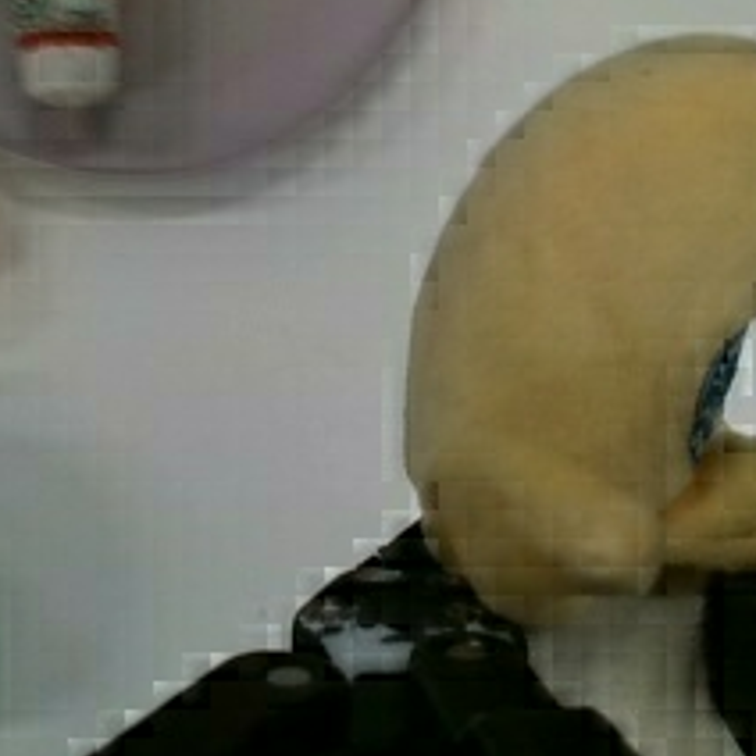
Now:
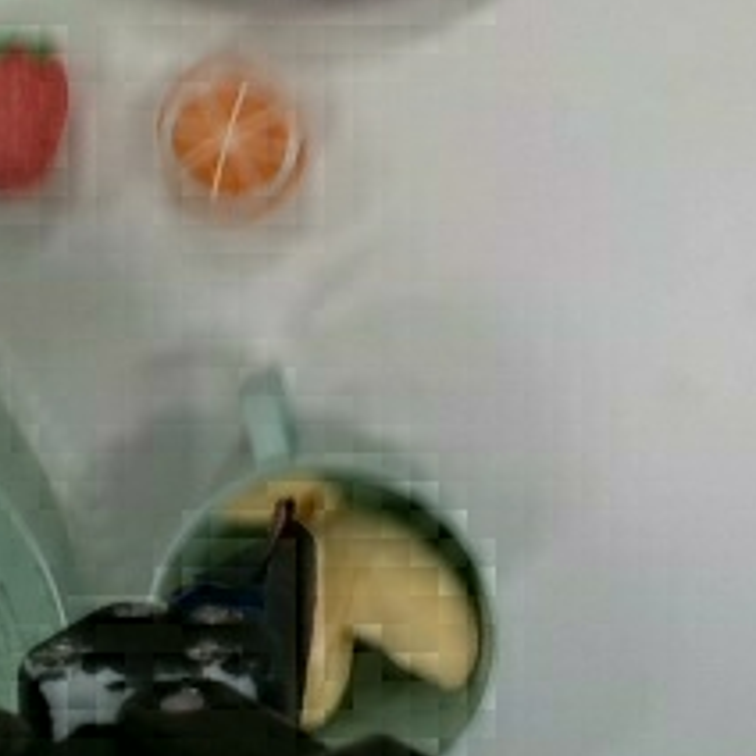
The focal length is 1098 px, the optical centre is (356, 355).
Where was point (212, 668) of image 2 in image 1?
on the gripper
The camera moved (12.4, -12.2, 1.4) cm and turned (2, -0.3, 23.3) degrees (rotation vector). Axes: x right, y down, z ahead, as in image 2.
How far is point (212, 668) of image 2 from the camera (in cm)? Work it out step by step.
Match in image 1: it moves with the camera, so can't triangulate
Depth ≈ 11.2 cm
